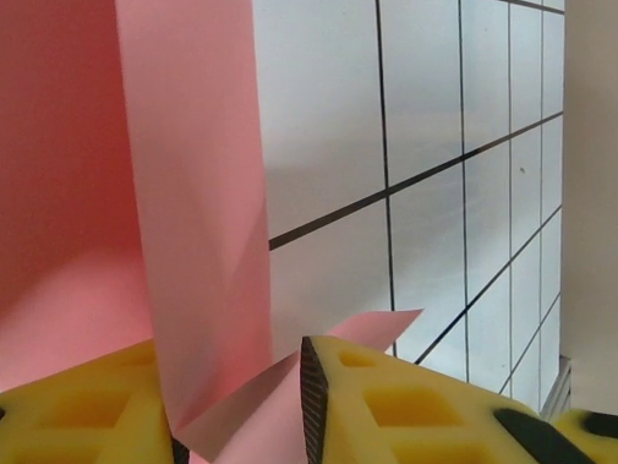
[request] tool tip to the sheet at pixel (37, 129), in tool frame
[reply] 4.6 cm left, 3.6 cm up, 3.0 cm forward.
